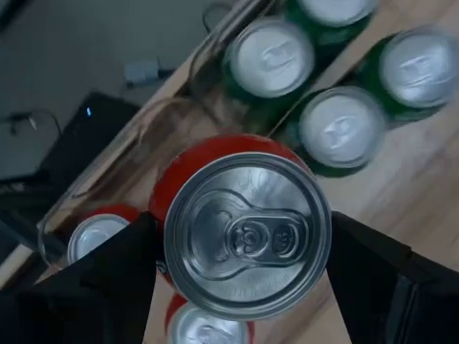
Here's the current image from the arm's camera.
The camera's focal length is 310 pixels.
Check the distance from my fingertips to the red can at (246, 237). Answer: Around 1.2 cm to the red can at (246, 237).
